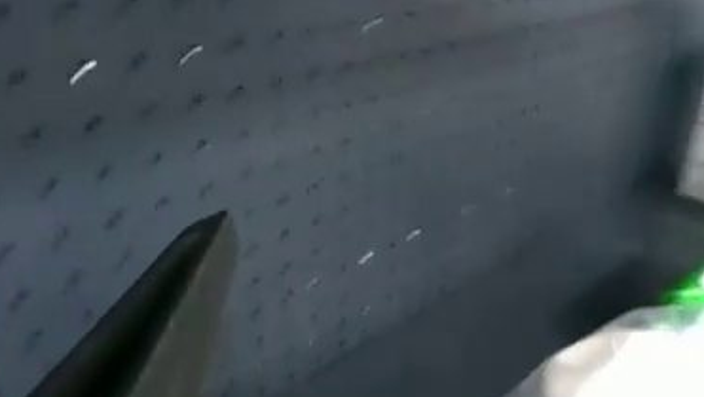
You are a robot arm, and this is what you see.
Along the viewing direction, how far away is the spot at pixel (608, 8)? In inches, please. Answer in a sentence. From the lens, the spot at pixel (608, 8) is about 25 in away.
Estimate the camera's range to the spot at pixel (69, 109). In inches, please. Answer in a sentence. The camera sees the spot at pixel (69, 109) at a depth of 14 in.
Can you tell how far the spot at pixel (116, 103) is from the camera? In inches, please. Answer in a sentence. The scene depth at the spot at pixel (116, 103) is 14 in.
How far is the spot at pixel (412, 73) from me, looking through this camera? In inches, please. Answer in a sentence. The distance from the camera to the spot at pixel (412, 73) is 19 in.
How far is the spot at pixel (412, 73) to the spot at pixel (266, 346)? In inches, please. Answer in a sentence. In the real scene, the spot at pixel (412, 73) and the spot at pixel (266, 346) are separated by 9 in, point to point.
